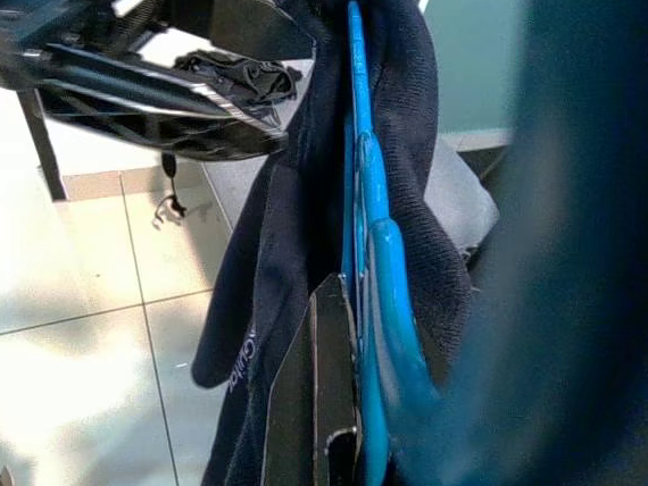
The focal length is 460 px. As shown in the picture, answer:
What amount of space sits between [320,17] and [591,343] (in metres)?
0.135

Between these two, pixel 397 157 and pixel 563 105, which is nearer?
pixel 563 105

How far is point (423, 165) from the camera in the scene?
0.147 m

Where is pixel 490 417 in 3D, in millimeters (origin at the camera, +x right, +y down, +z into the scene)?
(25, 26, 70)

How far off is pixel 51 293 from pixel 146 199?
32.4 cm

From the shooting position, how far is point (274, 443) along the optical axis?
0.067 meters

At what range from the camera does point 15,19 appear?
127 millimetres

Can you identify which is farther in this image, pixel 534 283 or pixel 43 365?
pixel 43 365

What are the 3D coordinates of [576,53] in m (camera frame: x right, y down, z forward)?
(0.037, -0.028, 0.067)

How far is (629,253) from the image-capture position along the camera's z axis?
2.44 inches

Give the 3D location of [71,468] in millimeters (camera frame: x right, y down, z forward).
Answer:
(-453, 403, 822)

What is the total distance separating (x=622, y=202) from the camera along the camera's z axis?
62mm

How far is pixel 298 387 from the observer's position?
0.072 meters

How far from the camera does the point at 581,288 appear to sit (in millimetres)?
65

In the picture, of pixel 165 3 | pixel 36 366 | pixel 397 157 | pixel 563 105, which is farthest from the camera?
pixel 36 366

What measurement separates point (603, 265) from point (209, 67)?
34.83 inches

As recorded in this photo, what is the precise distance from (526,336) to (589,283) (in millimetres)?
12

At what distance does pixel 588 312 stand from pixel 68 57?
0.474 feet

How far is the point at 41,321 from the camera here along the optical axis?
3.186 ft

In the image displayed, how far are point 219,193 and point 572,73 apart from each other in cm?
85.5

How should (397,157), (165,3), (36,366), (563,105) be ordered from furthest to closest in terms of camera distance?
(36,366) → (165,3) → (397,157) → (563,105)

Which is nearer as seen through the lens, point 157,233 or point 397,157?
point 397,157

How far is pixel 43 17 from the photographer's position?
0.427 feet
